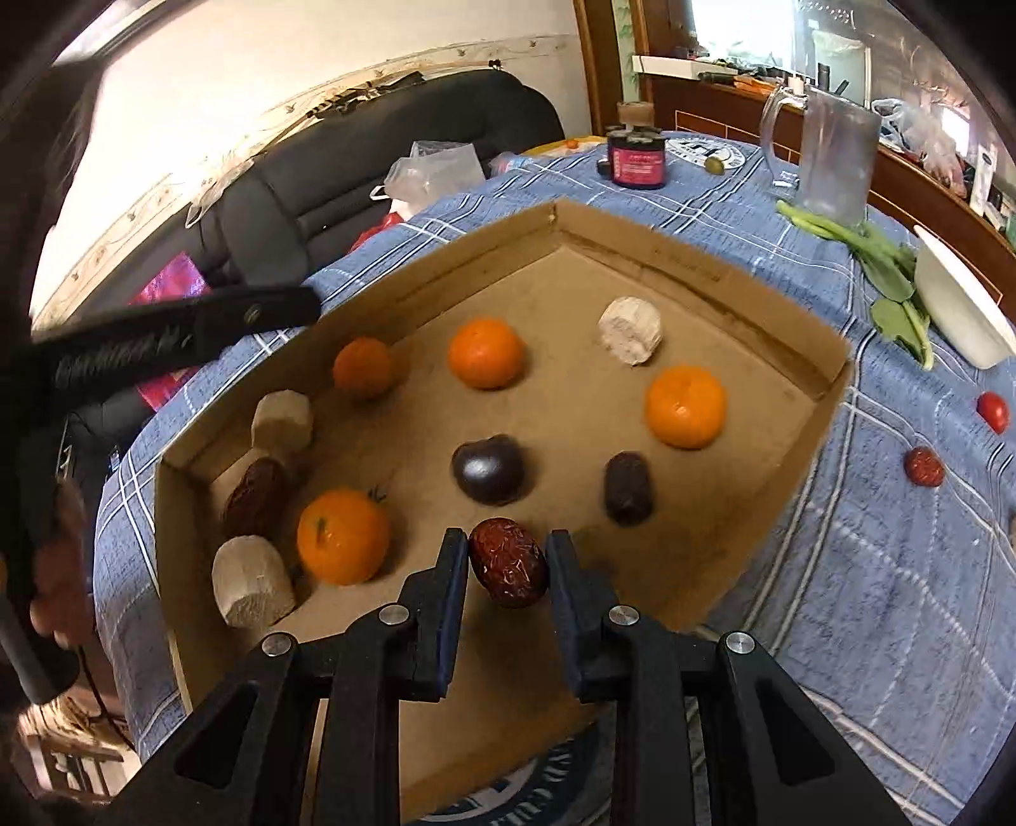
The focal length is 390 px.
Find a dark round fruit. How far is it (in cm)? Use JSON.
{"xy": [488, 468], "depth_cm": 13.5}
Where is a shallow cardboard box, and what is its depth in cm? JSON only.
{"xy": [749, 298], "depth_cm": 15.3}
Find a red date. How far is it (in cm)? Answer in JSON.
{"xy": [508, 561], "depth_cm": 11.0}
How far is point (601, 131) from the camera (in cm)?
105.2
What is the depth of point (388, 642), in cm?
6.9
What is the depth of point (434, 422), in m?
0.18
